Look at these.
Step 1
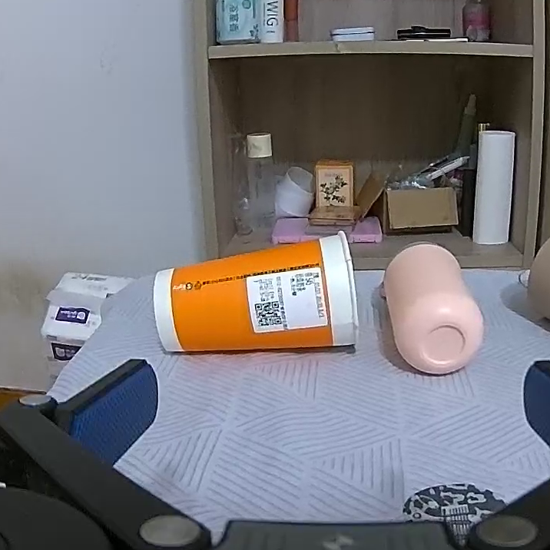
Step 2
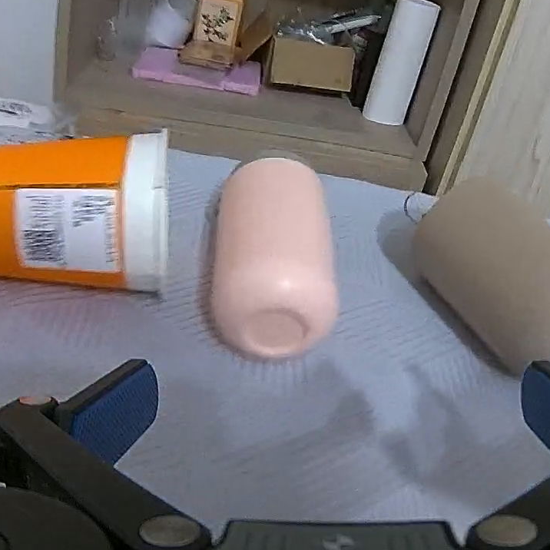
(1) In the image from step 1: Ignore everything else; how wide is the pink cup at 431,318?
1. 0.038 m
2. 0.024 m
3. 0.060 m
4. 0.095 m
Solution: 3
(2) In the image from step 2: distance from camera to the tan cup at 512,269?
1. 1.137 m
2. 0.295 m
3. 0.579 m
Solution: 2
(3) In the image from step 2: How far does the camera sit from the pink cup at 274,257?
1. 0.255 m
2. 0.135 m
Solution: 1
